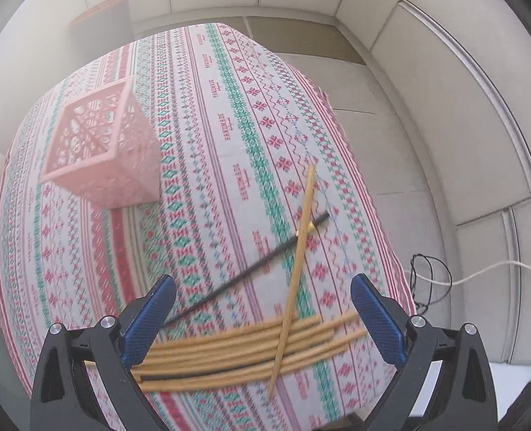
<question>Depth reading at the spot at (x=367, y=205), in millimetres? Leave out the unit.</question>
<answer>216</answer>
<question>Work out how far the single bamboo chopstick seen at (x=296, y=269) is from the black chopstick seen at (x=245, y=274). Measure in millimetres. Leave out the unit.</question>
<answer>46</answer>
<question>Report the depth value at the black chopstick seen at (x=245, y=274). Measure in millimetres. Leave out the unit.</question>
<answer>183</answer>
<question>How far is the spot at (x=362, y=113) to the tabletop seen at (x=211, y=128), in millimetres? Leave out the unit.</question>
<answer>602</answer>
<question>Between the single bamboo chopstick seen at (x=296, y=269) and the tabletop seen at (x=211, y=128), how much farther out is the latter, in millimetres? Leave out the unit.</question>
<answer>31</answer>
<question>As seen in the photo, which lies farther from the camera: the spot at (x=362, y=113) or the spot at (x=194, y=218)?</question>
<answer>spot at (x=362, y=113)</answer>
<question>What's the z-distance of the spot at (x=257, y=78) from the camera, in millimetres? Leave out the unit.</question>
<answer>251</answer>
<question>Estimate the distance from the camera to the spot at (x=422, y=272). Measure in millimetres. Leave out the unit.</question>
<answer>485</answer>
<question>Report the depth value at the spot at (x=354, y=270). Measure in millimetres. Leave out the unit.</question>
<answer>196</answer>
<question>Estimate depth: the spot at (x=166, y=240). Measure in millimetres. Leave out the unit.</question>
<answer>182</answer>
